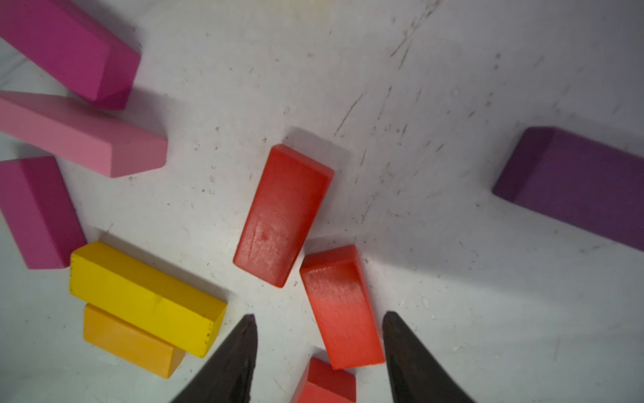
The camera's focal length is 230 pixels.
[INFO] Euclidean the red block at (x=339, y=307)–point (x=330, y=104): 9 cm
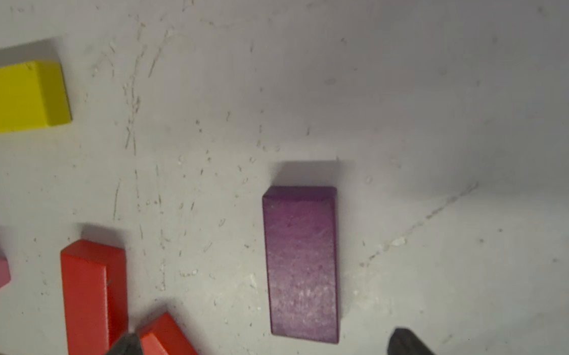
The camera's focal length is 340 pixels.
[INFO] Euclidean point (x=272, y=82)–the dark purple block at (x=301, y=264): 7 cm
